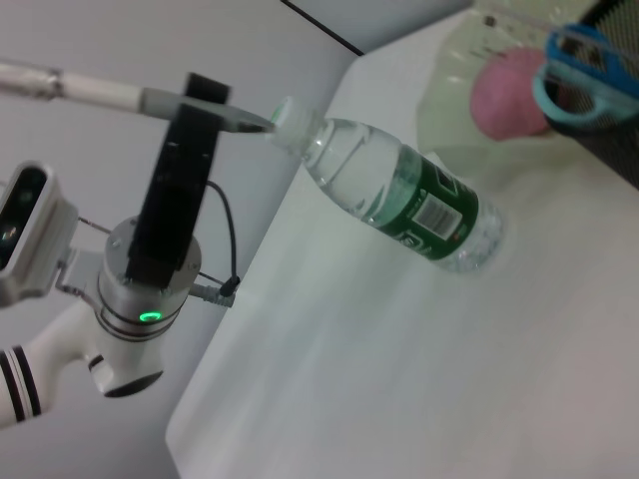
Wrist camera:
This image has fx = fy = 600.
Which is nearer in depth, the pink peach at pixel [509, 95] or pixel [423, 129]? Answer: The pink peach at pixel [509, 95].
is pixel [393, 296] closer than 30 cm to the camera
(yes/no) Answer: No.
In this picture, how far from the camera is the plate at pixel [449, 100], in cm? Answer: Around 49.4 cm.
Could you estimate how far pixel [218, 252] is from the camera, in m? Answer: Around 0.863 m.
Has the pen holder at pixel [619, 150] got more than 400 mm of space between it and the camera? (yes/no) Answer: No.
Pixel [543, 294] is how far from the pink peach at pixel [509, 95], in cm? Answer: Around 13.7 cm.
